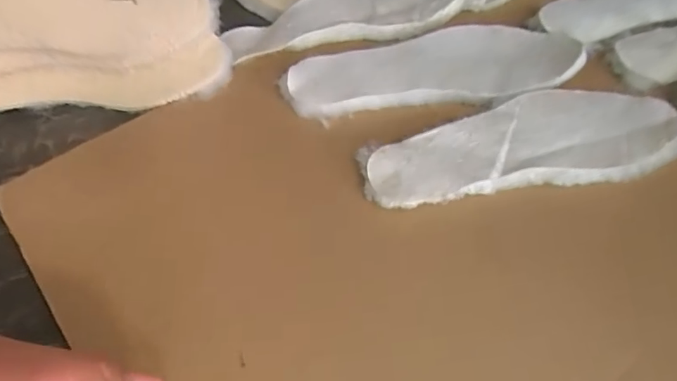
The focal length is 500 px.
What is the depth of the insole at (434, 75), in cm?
47.6
